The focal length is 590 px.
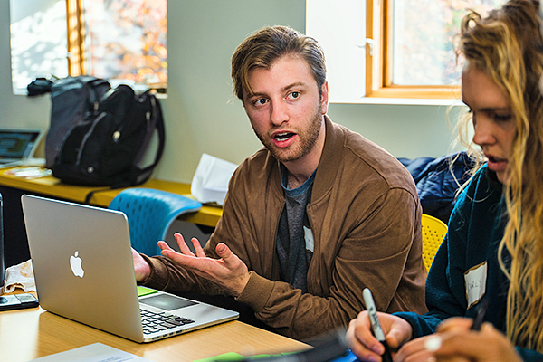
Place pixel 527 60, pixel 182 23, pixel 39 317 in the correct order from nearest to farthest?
pixel 527 60 → pixel 39 317 → pixel 182 23

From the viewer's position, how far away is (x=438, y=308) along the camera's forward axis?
1.16 m

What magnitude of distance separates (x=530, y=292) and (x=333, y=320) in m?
0.56

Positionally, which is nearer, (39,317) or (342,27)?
(39,317)

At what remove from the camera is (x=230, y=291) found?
139cm

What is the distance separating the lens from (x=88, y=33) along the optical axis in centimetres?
408

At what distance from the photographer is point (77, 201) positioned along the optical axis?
3.04m

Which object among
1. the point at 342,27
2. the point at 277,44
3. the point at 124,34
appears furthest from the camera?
the point at 124,34

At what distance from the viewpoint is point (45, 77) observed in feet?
13.4

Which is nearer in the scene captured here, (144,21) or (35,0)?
(144,21)

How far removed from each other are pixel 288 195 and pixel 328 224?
191 mm

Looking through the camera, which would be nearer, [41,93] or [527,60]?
[527,60]

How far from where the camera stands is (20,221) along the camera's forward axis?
341cm

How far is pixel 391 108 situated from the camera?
2316 mm

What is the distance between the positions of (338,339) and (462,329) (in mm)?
371

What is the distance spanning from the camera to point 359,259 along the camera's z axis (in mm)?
1403

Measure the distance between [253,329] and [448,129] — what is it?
1303 millimetres

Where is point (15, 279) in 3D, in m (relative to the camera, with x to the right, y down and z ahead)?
(-0.65, 0.25, 1.50)

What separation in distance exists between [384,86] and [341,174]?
118 centimetres

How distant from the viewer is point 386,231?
1.39 m

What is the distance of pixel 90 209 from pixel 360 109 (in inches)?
60.3

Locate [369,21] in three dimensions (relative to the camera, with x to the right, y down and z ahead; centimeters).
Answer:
(41, -67, 249)

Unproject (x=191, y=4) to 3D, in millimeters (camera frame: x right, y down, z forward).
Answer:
(-412, -906, 3053)
